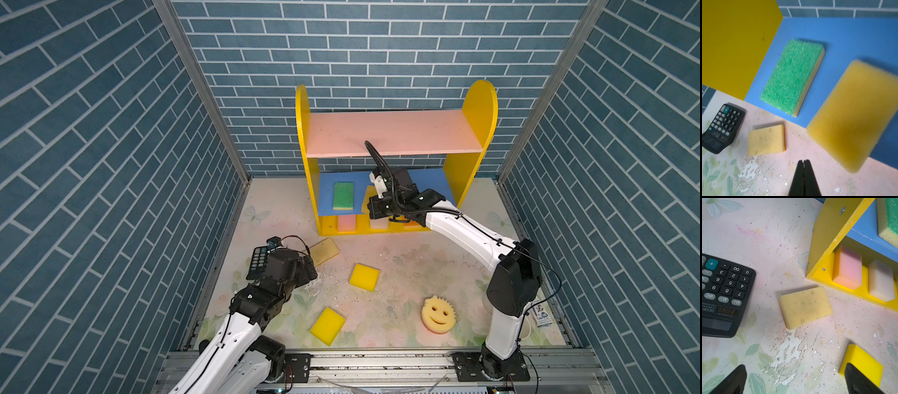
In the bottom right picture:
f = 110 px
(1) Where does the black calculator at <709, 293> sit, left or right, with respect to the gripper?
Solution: Left.
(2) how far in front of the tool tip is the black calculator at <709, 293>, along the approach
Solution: 12.1cm.
